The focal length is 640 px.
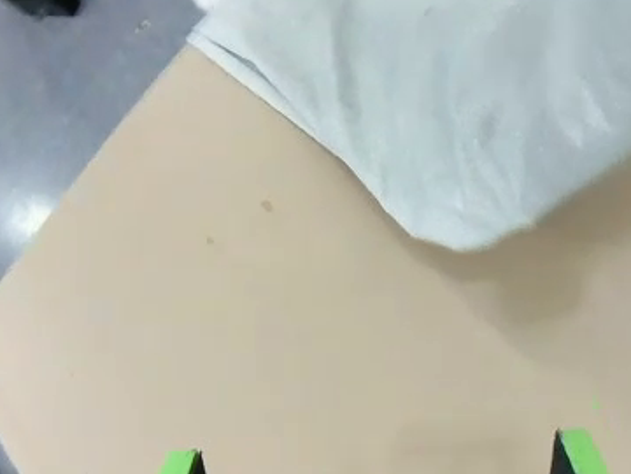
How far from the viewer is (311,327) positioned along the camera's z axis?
484 mm

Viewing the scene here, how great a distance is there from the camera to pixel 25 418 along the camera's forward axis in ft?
1.872

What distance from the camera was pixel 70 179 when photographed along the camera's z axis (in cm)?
171.1

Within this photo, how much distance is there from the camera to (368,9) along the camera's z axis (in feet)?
1.709

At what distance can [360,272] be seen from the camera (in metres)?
0.479

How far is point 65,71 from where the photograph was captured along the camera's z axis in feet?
5.943

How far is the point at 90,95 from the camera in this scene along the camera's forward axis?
1.750 meters

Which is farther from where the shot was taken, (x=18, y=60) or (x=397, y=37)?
(x=18, y=60)

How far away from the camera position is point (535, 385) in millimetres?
417

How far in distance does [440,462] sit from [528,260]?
0.157 m

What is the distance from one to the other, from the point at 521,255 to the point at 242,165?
0.241m

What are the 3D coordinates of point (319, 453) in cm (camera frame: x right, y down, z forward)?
(0.4, 16.4, 46.3)

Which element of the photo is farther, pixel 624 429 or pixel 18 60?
pixel 18 60

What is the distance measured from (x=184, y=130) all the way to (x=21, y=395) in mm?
310

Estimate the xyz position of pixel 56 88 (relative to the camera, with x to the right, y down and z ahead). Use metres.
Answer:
(-0.796, -0.460, 1.812)

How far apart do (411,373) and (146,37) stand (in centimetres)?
153.9

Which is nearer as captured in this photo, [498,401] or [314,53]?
[498,401]

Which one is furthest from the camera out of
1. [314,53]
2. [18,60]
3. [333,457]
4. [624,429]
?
[18,60]

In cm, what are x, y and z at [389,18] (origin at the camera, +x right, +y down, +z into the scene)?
(6.3, -18.5, 51.3)

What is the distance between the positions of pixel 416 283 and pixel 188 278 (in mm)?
195

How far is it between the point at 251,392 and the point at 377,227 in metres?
0.164

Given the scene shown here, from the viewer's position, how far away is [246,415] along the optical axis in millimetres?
489

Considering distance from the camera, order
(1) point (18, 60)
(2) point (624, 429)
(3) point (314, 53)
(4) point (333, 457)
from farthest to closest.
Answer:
(1) point (18, 60) → (3) point (314, 53) → (4) point (333, 457) → (2) point (624, 429)
